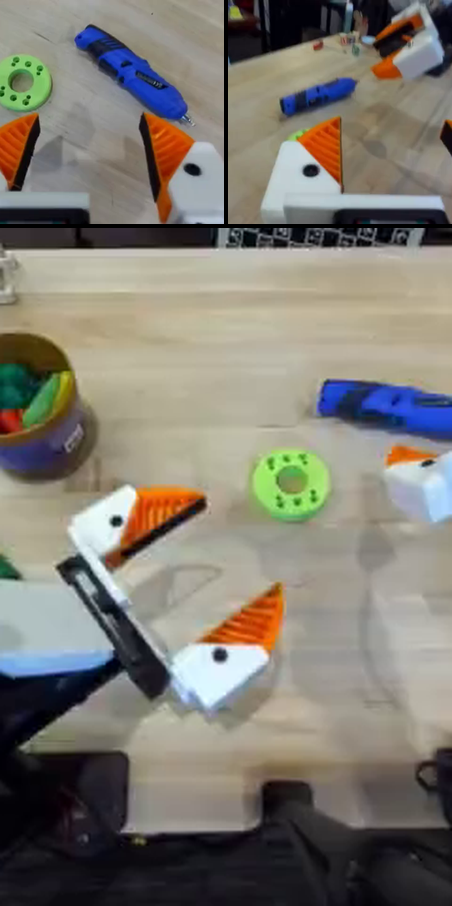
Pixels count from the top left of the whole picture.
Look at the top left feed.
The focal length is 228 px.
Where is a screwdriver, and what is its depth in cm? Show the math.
Pixel: (132, 70)
Endpoints: (82, 30), (193, 123)
Size in pixels = √((193 - 82)² + (123 - 30)²) = 145 px
Physical size ≈ 23.5 cm
Depth = focal length · physical size / size in pixels = 228 · 23.5 / 145 = 37.0 cm
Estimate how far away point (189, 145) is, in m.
0.17
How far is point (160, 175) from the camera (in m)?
0.15
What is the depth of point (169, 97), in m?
0.33
